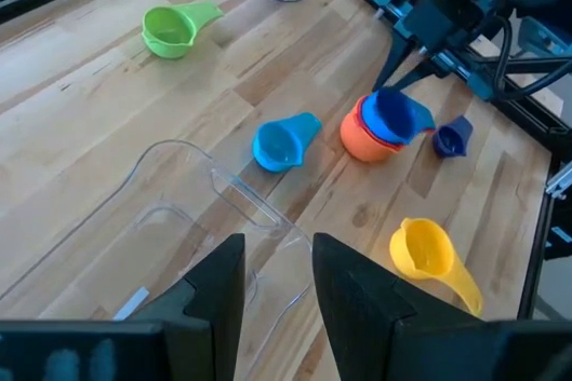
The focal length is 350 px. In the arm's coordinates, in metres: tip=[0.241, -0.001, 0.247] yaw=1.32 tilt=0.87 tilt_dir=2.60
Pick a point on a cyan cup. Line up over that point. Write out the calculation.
Cyan cup: pixel (283, 138)
Spot straight below the gripper: (173, 329)
Error right in the picture ≈ 0.112 m
Error up in the picture ≈ 0.225 m
Picture right, in the arm's axes = (cos(yaw), sin(yaw)) = (cos(1.32), sin(1.32)) = (0.248, 0.969)
Picture up, in the arm's axes = (-sin(yaw), cos(yaw)) = (-0.969, 0.248)
Move = error right · picture right + error up · picture up = 0.112 · (0.248, 0.969) + 0.225 · (-0.969, 0.248) = (-0.190, 0.164) m
New position = tip + move = (0.241, -0.001) + (-0.190, 0.164) = (0.051, 0.163) m
Length of the move = √((-0.190)² + 0.164²) = 0.251 m
Lined up already (within 0.02 m)? 0.251 ≥ 0.02, so no
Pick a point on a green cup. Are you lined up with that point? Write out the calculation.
Green cup: pixel (173, 23)
Spot straight below the gripper: (173, 329)
Error right in the picture ≈ -0.040 m
Error up in the picture ≈ 0.375 m
Picture right, in the arm's axes = (cos(yaw), sin(yaw)) = (cos(1.32), sin(1.32)) = (0.248, 0.969)
Picture up, in the arm's axes = (-sin(yaw), cos(yaw)) = (-0.969, 0.248)
Move = error right · picture right + error up · picture up = -0.040 · (0.248, 0.969) + 0.375 · (-0.969, 0.248) = (-0.373, 0.054) m
New position = tip + move = (0.241, -0.001) + (-0.373, 0.054) = (-0.132, 0.053) m
Length of the move = √((-0.373)² + 0.054²) = 0.377 m
Lined up (within 0.02 m)? 0.377 ≥ 0.02, so no
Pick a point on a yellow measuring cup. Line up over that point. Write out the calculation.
Yellow measuring cup: pixel (425, 257)
Spot straight below the gripper: (173, 329)
Error right in the picture ≈ 0.300 m
Error up in the picture ≈ 0.090 m
Picture right, in the arm's axes = (cos(yaw), sin(yaw)) = (cos(1.32), sin(1.32)) = (0.248, 0.969)
Picture up, in the arm's axes = (-sin(yaw), cos(yaw)) = (-0.969, 0.248)
Move = error right · picture right + error up · picture up = 0.300 · (0.248, 0.969) + 0.090 · (-0.969, 0.248) = (-0.013, 0.313) m
New position = tip + move = (0.241, -0.001) + (-0.013, 0.313) = (0.228, 0.312) m
Length of the move = √((-0.013)² + 0.313²) = 0.313 m
Lined up already (within 0.02 m)? 0.313 ≥ 0.02, so no
